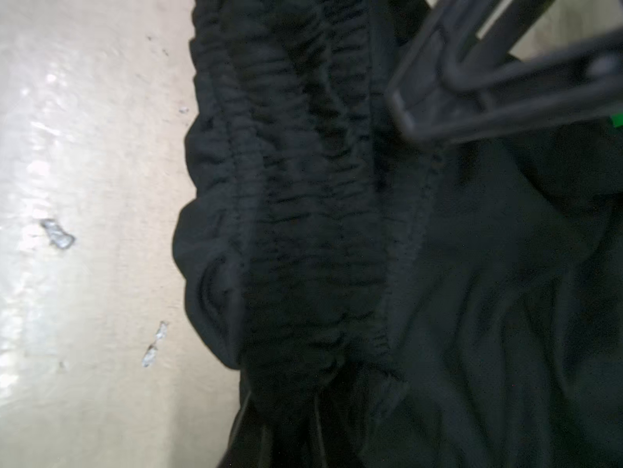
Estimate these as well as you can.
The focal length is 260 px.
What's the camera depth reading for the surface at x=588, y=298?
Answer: Relative to the camera, the surface at x=588, y=298 sits at a depth of 21.2 centimeters.
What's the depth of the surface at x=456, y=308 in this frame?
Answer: The range from the camera to the surface at x=456, y=308 is 17.0 centimeters.
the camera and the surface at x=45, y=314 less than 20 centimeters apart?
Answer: yes
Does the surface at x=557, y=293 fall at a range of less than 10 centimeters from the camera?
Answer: no
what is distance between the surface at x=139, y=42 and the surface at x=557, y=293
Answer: The surface at x=139, y=42 and the surface at x=557, y=293 are 29.9 centimeters apart.
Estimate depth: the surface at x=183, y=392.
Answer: Along the camera's viewing axis, the surface at x=183, y=392 is 10.2 centimeters out.
